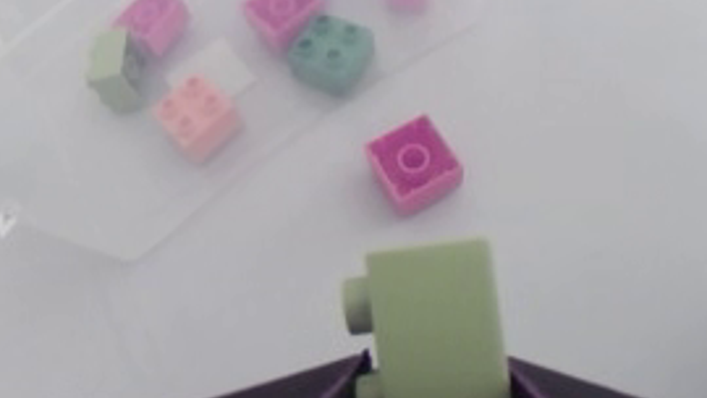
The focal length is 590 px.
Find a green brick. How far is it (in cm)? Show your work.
Position in the image: (433, 346)
Edge pixels: (372, 356), (502, 339)
Apparent size = sqrt((502 - 372)**2 + (356 - 339)**2) = 131 px
True size ~ 2.0 cm
Distance from the camera = focal length * true size / apparent size = 590 * 2.0 / 131 = 9.0 cm
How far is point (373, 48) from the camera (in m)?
0.26
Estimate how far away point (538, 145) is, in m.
0.28
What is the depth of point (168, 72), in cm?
18.0
